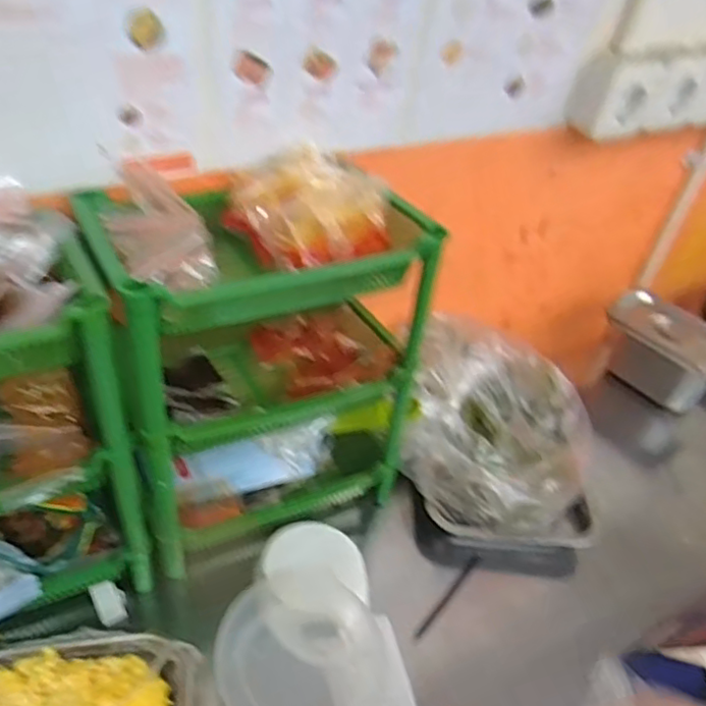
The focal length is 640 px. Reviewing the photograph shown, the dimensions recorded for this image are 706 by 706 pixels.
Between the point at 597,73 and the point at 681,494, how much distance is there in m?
0.666

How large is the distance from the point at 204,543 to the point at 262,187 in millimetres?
366

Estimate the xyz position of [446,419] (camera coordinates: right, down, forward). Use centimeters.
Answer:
(11.1, 8.6, 79.3)

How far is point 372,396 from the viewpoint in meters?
0.772

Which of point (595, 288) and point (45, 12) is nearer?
point (45, 12)

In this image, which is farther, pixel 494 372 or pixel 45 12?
pixel 494 372

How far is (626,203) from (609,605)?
0.563m

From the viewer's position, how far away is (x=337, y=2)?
24.58 inches

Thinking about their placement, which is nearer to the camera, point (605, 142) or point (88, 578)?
point (88, 578)

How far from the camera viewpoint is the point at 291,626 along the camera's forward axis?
606 millimetres

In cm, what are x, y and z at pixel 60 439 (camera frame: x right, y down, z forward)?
(-25.8, 7.7, 53.4)

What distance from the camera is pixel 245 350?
73.5 centimetres

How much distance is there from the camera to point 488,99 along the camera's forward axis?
774 millimetres

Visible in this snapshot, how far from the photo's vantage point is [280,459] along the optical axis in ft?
2.338

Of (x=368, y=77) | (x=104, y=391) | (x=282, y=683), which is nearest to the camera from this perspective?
(x=104, y=391)

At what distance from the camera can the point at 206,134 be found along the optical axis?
2.053 feet

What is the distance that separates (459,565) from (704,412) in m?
0.520

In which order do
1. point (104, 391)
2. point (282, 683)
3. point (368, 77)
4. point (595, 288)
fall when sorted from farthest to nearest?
1. point (595, 288)
2. point (368, 77)
3. point (282, 683)
4. point (104, 391)

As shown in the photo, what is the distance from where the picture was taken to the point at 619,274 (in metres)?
1.101

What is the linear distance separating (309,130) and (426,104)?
136 millimetres

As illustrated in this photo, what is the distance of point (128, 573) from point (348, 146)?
49.9cm

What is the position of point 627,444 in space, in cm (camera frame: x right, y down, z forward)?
(42.6, 15.3, 104.8)

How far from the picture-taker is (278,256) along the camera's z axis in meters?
0.593
